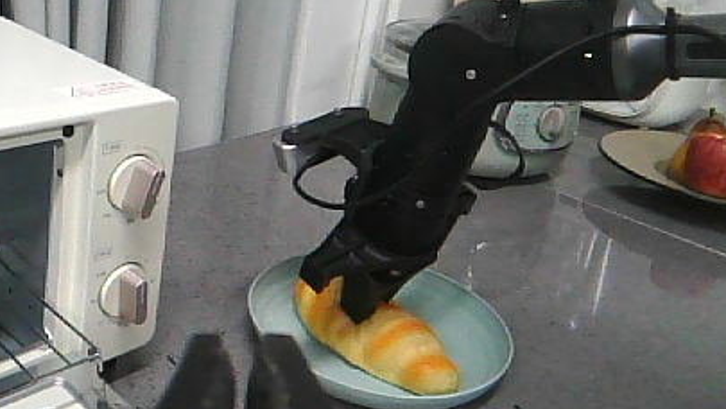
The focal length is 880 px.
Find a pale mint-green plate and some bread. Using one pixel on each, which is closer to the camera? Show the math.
Pale mint-green plate: at (472, 330), depth ≈ 70.5 cm
Bread: at (393, 345), depth ≈ 62.2 cm
Comparison: 62.2 < 70.5
Closer to the camera: bread
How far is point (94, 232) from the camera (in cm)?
50.7
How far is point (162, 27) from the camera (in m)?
0.955
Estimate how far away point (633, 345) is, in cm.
72.5
